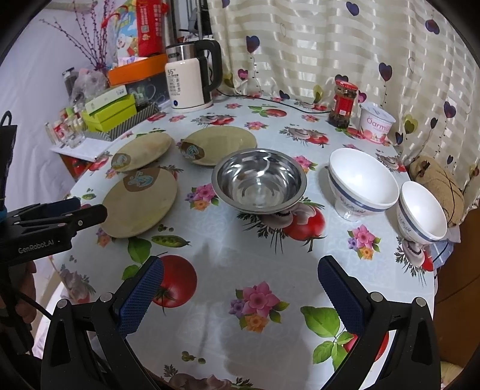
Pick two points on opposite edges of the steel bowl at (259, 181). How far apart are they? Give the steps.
Physical size ≈ 12.8 cm
Edge pixels: (211, 177), (306, 185)
Size in pixels = √((306 − 211)² + (185 − 177)²) = 95 px
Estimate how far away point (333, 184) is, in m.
0.204
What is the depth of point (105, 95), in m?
0.387
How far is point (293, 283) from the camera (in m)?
0.187
